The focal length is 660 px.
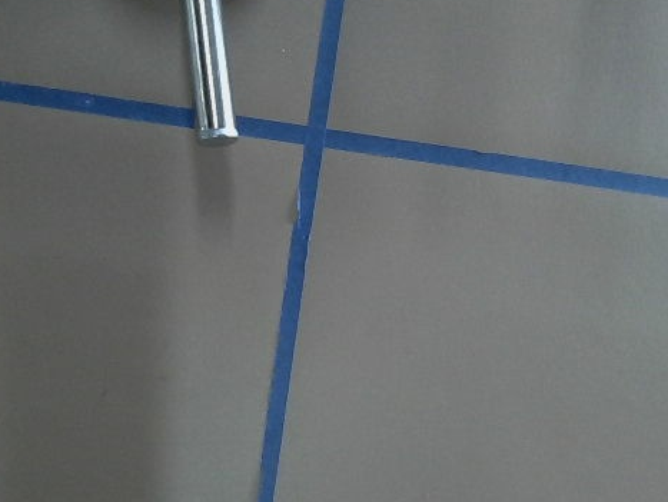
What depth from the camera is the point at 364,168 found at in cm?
35.6

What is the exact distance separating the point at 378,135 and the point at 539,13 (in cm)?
10.8

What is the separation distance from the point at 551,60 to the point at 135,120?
0.223 m

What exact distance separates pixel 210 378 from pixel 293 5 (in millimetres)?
202

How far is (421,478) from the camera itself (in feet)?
1.201

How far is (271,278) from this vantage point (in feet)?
1.158

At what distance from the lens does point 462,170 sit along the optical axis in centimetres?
36.1

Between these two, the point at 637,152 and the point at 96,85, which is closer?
the point at 96,85

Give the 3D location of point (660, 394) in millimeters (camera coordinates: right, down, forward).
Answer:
(183, 81, 378)

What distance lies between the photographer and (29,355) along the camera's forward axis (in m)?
0.342

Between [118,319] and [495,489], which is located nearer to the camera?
[118,319]

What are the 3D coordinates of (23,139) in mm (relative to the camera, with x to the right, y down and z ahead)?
(-160, -58, 337)

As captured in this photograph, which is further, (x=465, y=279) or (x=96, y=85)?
(x=465, y=279)

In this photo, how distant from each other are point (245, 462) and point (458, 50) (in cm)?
25.0

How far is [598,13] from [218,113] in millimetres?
218

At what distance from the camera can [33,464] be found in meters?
0.344

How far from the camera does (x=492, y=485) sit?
370mm

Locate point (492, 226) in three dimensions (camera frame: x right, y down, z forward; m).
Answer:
(0.086, -0.013, 0.364)

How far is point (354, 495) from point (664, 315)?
0.200 m

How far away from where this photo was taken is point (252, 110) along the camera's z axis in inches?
13.71

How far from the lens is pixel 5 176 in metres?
0.337
